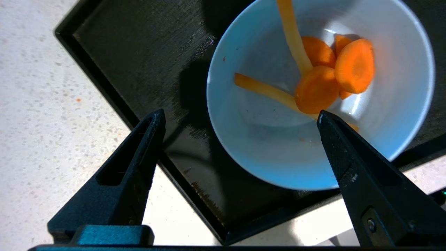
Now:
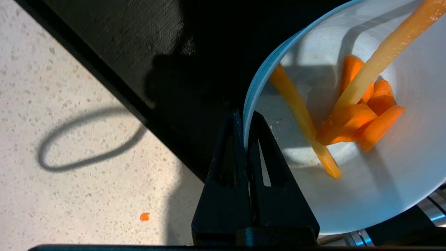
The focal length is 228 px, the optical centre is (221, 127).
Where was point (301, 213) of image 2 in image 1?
on the gripper
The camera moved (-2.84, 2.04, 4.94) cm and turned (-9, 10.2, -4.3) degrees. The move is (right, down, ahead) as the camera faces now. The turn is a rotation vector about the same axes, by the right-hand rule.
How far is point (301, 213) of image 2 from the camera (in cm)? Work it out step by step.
Match in image 1: it moves with the camera, so can't triangulate
Depth: about 7.8 cm
